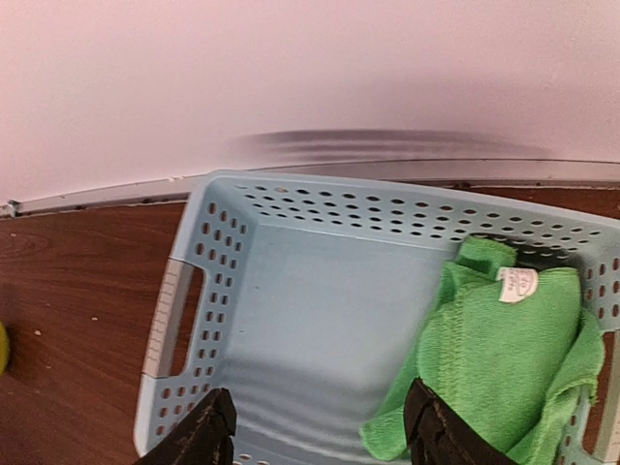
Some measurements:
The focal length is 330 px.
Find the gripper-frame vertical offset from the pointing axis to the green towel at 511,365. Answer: Shift 4.7 centimeters down.
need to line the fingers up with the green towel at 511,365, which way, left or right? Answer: My answer: right.
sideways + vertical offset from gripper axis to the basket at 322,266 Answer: It's 0.4 centimeters right and 4.2 centimeters down in the gripper's frame.
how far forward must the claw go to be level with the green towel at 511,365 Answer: 5.0 centimeters along the approach axis.
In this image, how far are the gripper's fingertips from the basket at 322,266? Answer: The gap is 16.8 centimeters.
